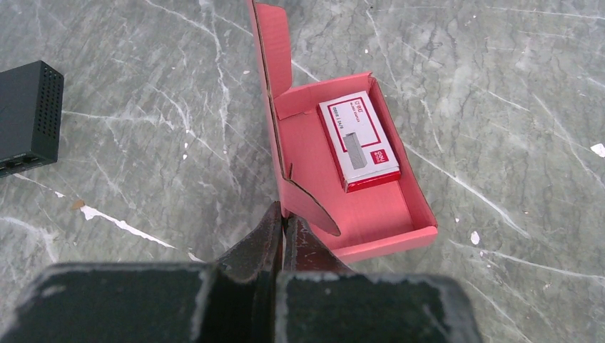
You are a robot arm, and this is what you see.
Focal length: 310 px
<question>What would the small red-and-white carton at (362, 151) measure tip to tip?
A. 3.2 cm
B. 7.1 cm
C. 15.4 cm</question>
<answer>B. 7.1 cm</answer>
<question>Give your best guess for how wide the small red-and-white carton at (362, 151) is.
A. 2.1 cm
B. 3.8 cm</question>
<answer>B. 3.8 cm</answer>
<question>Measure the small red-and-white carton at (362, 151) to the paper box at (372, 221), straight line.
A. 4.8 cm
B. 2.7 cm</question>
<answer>A. 4.8 cm</answer>
